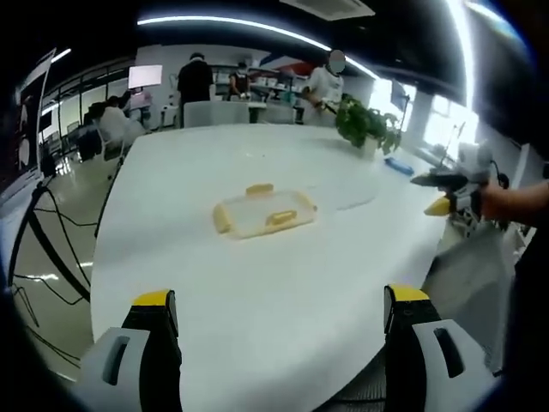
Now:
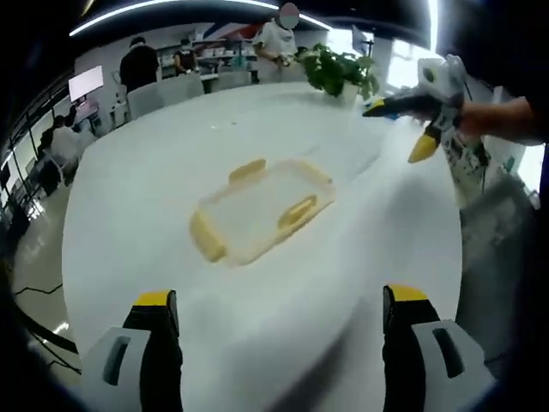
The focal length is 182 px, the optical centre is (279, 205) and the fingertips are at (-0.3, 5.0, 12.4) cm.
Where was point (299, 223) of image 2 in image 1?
[282, 227]
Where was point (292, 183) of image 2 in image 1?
[287, 203]
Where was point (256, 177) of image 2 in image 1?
[265, 195]
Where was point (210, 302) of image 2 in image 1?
[212, 259]
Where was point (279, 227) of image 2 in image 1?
[266, 224]
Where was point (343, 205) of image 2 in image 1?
[318, 225]
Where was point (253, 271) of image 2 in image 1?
[243, 244]
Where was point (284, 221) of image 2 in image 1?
[269, 221]
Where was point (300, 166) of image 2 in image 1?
[298, 194]
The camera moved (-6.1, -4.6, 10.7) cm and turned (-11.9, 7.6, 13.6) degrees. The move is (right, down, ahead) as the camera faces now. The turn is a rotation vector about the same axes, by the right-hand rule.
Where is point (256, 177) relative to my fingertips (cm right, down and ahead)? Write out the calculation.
In image 1: (265, 195)
Lens distortion: small
Without the rotation = (265, 195) rotated by (11.9, -7.6, -13.6) degrees = (233, 163)
Disparity in x = 233 - 256 = -23 px
Pixels from centre = 233 - 279 = -46 px
Depth = (focal length * move right - pixels from centre * move ahead) / disparity = (182 * (-6.1) - (-46) * 10.7) / (-23) = (-1110.2 - (-492.2)) / (-23) = -618 / (-23) = 26.9 cm
Right of the camera = (x - centre x) * depth / focal length = (256 - 279) * 26.9 / 182 = -3.4 cm
Down from the camera = (y - centre y) * depth / focal length = (177 - 205) * 26.9 / 182 = -4.1 cm
From the fingertips = (right, down, depth) - fingertips = (-3.4, -4.1, 26.9) - (-0.3, 5.0, 12.4) = (-3.1, -9.1, 14.5) cm
Between the fingers? no
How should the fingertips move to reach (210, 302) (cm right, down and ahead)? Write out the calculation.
In image 1: (212, 259)
Lens distortion: too large to triangulate
Depth by eye: about 14.4 cm
Right of the camera: about -6.5 cm
Down from the camera: about 9.1 cm
From the fingertips = (right, down, depth) - fingertips = (-6.5, 9.1, 14.4) - (-0.3, 5.0, 12.4) = (-6.2, 4.1, 2.0) cm
Between the fingers? no
